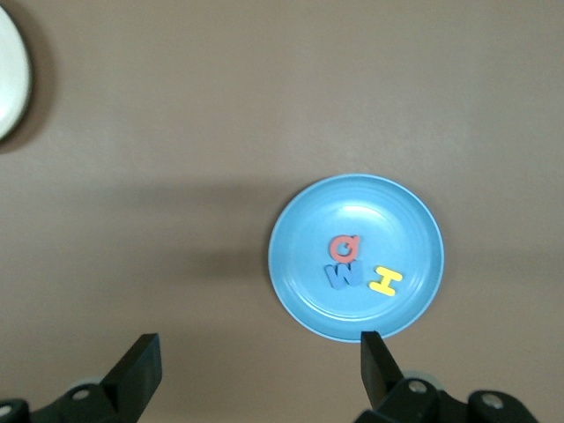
What is the projected distance from the fingertips to the blue plate @ x=357, y=251 along the approach direction (centimeters)?

approximately 23.7 cm

Which direction and how far sideways to align the fingertips with the blue plate @ x=357, y=251 (centimeters)?

right 10.0 cm

